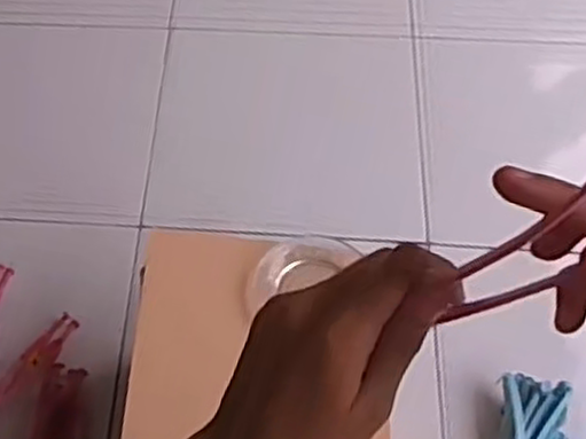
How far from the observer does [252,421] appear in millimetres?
327

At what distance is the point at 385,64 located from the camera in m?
1.29

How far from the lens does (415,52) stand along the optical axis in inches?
51.11

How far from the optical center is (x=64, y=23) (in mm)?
1290

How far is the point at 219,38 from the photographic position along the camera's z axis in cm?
127.9

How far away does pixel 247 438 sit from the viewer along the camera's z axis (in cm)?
32.7

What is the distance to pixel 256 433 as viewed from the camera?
0.33 metres

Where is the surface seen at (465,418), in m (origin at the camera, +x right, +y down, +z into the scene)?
(0.193, 0.231, 0.966)

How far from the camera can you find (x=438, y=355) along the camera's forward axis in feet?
3.25

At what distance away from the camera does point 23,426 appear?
896 mm

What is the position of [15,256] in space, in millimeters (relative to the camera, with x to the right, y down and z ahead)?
(-374, 50, 1047)

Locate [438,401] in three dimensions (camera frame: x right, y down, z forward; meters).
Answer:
(0.165, 0.214, 0.977)
